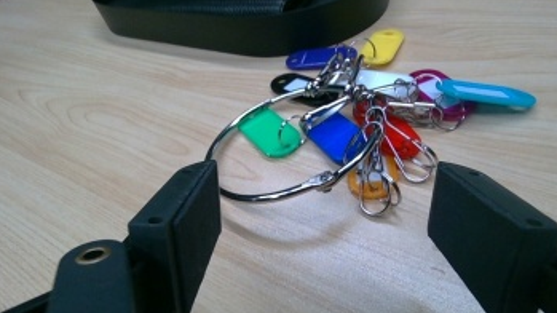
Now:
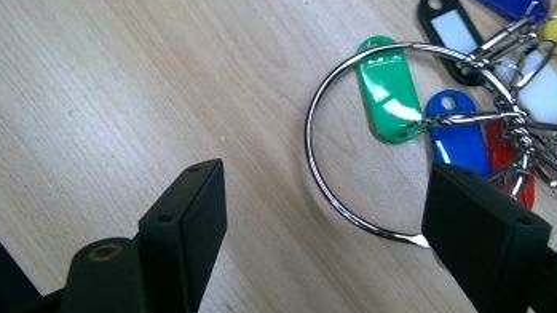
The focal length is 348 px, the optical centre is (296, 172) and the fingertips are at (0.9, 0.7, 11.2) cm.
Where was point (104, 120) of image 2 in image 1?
[47, 240]
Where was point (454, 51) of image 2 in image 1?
[298, 90]
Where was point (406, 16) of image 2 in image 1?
[265, 95]
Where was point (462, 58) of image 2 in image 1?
[304, 89]
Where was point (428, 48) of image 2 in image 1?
[281, 97]
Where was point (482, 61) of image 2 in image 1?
[319, 82]
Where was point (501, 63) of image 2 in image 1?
[331, 76]
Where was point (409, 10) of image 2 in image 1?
[266, 92]
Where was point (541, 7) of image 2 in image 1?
[347, 50]
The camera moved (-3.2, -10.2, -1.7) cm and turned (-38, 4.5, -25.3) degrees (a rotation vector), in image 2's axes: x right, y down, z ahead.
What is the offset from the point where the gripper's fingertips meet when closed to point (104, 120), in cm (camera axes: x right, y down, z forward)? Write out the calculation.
Same point in image 1: (47, 240)
Lens distortion: small
With the camera's turn undone = (47, 240) rotated by (38, -4.5, 25.3) degrees = (-10, -170)
Shift in y = -170 - 120 = -290 px
Pixels from centre = -170 - 172 = -342 px
Depth = (focal length × move down - pixels from centre × move ahead) / shift = (348 × (-10.2) - (-342) × (-1.7)) / (-290) = (-3549.6 - 581.4) / (-290) = -4131 / (-290) = 14.2 cm
Right of the camera = (x - centre x) × depth / focal length = (104 - 296) × 14.2 / 348 = -7.8 cm
Down from the camera = (y - centre y) × depth / focal length = (120 - 172) × 14.2 / 348 = -2.1 cm
From the fingertips = (right, down, depth) - fingertips = (-7.8, -2.1, 14.2) - (0.9, 0.7, 11.2) = (-8.7, -2.8, 3.0) cm
Is that point where the fingertips would close? no
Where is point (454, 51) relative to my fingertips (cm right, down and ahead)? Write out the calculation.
Same point in image 1: (298, 90)
Lens distortion: small
With the camera's turn undone = (298, 90) rotated by (38, -4.5, 25.3) degrees = (388, -240)
Shift in y = -240 - 51 = -291 px
Pixels from centre = -240 - 172 = -412 px
Depth = (focal length × move down - pixels from centre × move ahead) / shift = (348 × (-10.2) - (-412) × (-1.7)) / (-291) = (-3549.6 - 700.4) / (-291) = -4250 / (-291) = 14.6 cm
Right of the camera = (x - centre x) × depth / focal length = (454 - 296) × 14.6 / 348 = 6.6 cm
Down from the camera = (y - centre y) × depth / focal length = (51 - 172) × 14.6 / 348 = -5.1 cm
From the fingertips = (right, down, depth) - fingertips = (6.6, -5.1, 14.6) - (0.9, 0.7, 11.2) = (5.7, -5.8, 3.4) cm
Is that point where the fingertips would close? no
